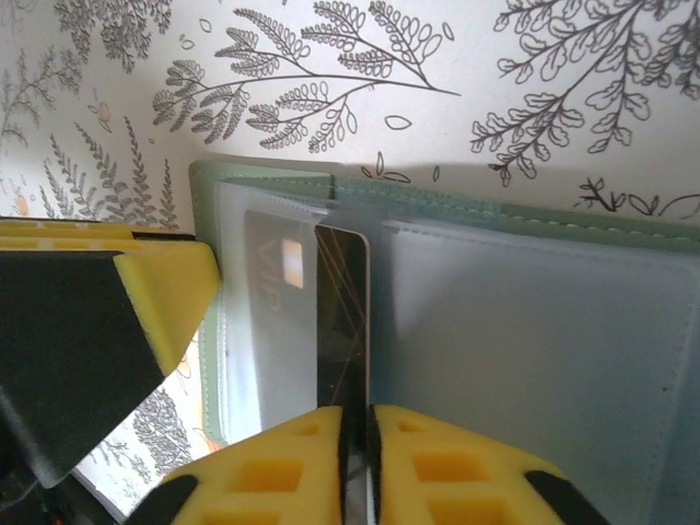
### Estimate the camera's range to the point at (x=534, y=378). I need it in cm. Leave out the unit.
8.4

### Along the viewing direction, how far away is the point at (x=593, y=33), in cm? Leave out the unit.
7.0

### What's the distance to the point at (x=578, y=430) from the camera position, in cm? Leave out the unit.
8.1

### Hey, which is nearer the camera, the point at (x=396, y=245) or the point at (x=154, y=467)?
point at (x=396, y=245)

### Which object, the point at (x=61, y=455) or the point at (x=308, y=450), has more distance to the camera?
point at (x=61, y=455)

